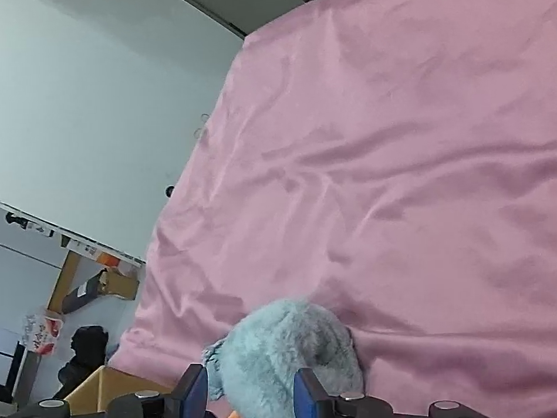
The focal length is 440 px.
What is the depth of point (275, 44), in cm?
48.1
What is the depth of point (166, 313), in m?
0.467
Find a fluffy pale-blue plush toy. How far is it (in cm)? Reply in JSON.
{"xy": [252, 367], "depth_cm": 23.1}
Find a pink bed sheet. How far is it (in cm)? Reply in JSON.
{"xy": [460, 152], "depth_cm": 24.0}
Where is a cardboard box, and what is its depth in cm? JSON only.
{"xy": [111, 380], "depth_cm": 35.6}
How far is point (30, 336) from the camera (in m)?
2.269
